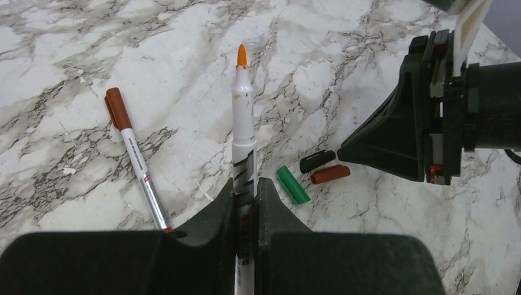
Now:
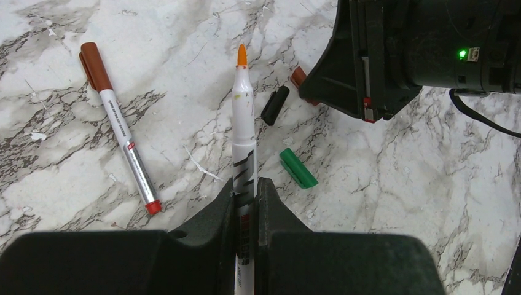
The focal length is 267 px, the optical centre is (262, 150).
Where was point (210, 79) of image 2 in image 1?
[217, 115]
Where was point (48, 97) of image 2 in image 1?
[78, 136]
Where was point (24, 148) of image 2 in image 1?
[57, 181]
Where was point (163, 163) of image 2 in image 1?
[175, 192]
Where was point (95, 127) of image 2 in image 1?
[116, 161]
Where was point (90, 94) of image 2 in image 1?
[112, 132]
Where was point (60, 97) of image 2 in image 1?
[88, 136]
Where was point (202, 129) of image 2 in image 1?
[210, 161]
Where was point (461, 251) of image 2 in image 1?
[462, 275]
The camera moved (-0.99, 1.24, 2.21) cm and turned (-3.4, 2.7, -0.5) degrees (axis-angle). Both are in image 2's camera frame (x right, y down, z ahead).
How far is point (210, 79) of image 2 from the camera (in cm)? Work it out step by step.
In image 1: (217, 115)
Lens distortion: small
Corrected for the turn = (217, 115) rotated by (3.4, -2.7, 0.5) degrees = (204, 98)
Parallax in y = 98 - 79 = 19 px
Pixels from centre = 98 - 150 = -52 px
Depth = (focal length * move down - pixels from centre * move ahead) / parallax = (267 * 1.24 - (-52) * 2.21) / 19 = (331.08 - (-114.92)) / 19 = 446 / 19 = 23.5 cm
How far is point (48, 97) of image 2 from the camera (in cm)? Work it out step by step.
In image 1: (78, 136)
Lens distortion: small
Corrected for the turn = (78, 136) rotated by (3.4, -2.7, 0.5) degrees = (58, 118)
Parallax in y = 118 - 97 = 21 px
Pixels from centre = 118 - 150 = -32 px
Depth = (focal length * move down - pixels from centre * move ahead) / parallax = (267 * 1.24 - (-32) * 2.21) / 21 = (331.08 - (-70.72)) / 21 = 401.8 / 21 = 19.1 cm
